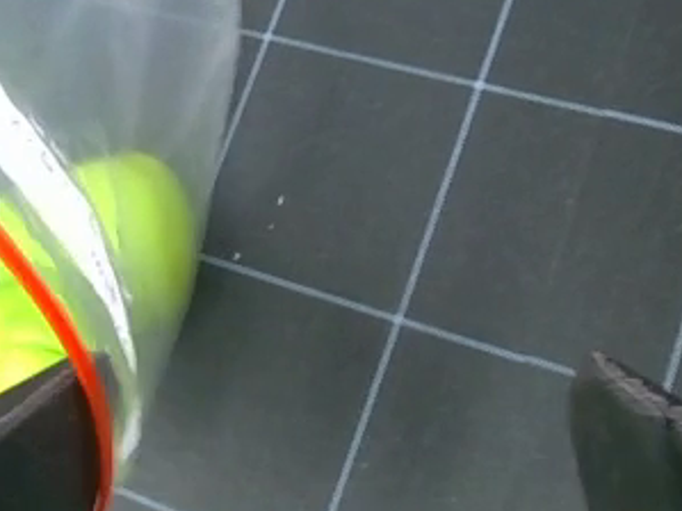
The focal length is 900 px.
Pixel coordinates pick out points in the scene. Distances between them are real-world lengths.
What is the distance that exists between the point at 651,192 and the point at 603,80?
5.3cm

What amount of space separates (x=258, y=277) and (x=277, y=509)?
0.100 meters

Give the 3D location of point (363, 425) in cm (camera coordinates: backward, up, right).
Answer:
(-36.7, -7.0, 0.9)

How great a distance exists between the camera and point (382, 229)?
1.262 feet

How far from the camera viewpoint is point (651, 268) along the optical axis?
0.351 metres

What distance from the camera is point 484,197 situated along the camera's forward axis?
0.376 m

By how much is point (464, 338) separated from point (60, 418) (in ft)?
0.834

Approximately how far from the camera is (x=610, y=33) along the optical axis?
0.378 metres

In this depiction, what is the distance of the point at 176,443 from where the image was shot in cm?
38.6

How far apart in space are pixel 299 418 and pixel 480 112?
151mm

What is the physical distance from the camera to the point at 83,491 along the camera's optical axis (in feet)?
0.453

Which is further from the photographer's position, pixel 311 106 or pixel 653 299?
pixel 311 106

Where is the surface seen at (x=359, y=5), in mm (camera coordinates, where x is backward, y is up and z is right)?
(-413, 115, 9)

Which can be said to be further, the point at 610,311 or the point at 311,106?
the point at 311,106

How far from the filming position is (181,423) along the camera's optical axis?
0.387 m

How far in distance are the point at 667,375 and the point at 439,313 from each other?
9.2 cm

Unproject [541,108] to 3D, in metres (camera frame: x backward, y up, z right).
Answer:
(-0.378, 0.062, 0.085)

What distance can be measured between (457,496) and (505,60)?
0.185 m

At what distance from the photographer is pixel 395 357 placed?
370 millimetres

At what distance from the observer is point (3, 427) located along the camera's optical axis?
0.108 meters
